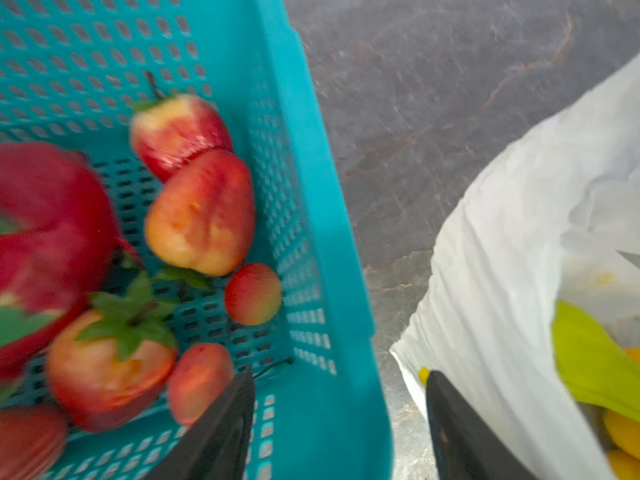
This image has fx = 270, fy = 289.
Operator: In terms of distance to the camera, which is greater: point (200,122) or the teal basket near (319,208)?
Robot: point (200,122)
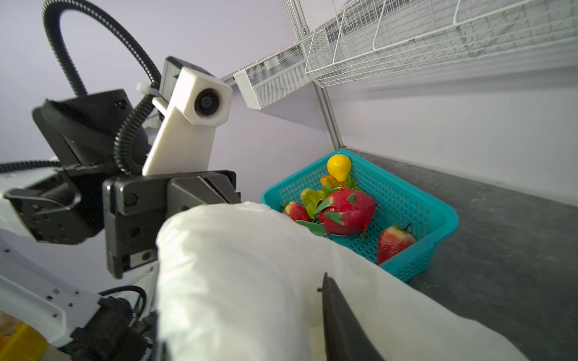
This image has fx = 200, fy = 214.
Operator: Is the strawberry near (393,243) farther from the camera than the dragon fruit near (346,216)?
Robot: no
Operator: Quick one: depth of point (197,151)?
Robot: approx. 16.9 centimeters
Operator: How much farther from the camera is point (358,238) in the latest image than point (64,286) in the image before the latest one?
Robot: 29.2 centimeters
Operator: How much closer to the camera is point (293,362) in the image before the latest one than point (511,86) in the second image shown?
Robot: 14.7 centimeters
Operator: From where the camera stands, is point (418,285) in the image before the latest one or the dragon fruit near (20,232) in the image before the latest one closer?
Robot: the dragon fruit near (20,232) in the image before the latest one
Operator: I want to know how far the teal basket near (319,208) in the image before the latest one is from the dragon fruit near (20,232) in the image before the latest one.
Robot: approx. 13.3 centimeters
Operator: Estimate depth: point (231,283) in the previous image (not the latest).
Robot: approx. 18.2 centimeters
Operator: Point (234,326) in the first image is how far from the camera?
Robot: approx. 20.5 centimeters
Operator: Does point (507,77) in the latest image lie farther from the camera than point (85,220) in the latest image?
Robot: yes
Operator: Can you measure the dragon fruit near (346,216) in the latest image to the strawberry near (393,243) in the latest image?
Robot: approx. 9.1 centimeters
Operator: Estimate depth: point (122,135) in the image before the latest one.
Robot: approx. 21.2 centimeters
